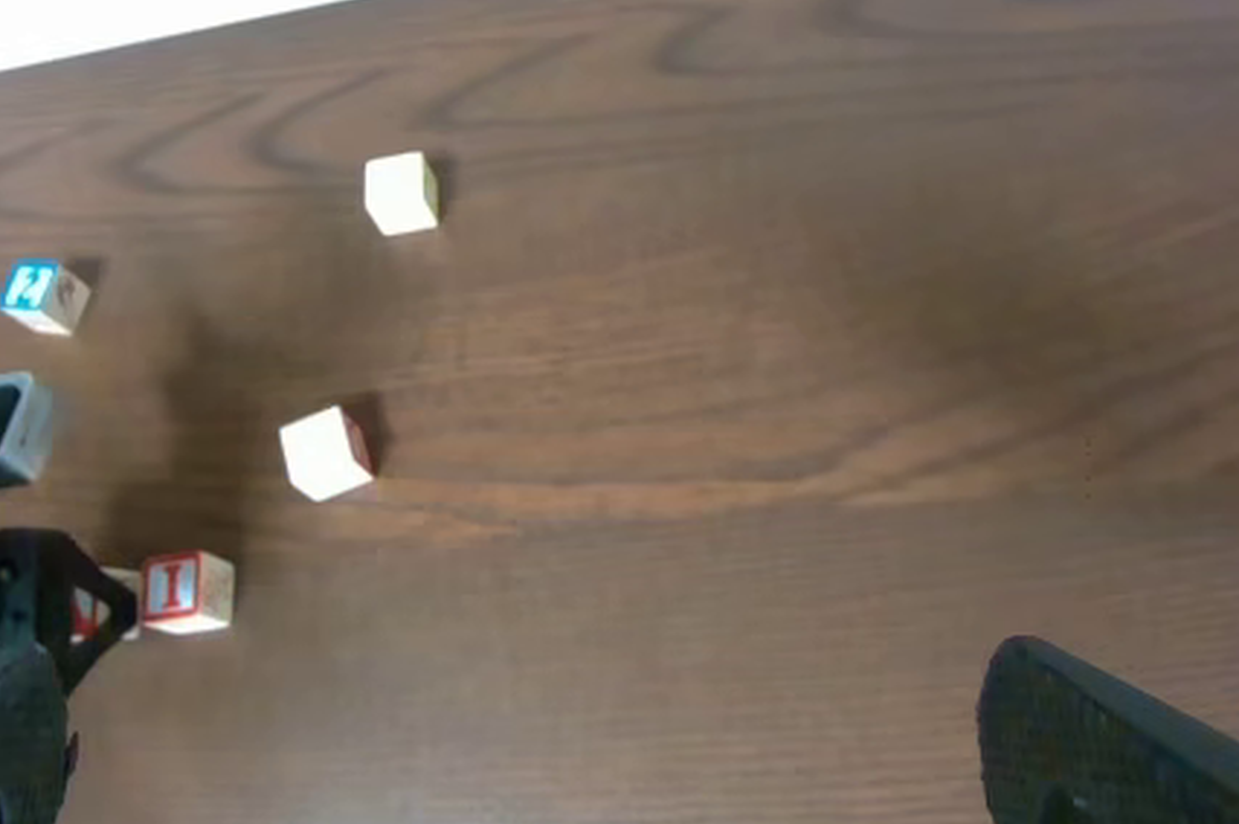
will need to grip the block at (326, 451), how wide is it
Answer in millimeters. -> Around 36 millimeters across.
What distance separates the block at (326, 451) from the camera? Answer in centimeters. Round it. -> That's 43 centimeters.
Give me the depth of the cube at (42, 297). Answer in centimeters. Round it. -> The camera is 51 centimeters from the cube at (42, 297).
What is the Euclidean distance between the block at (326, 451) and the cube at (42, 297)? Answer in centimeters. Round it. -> It comes to 20 centimeters.
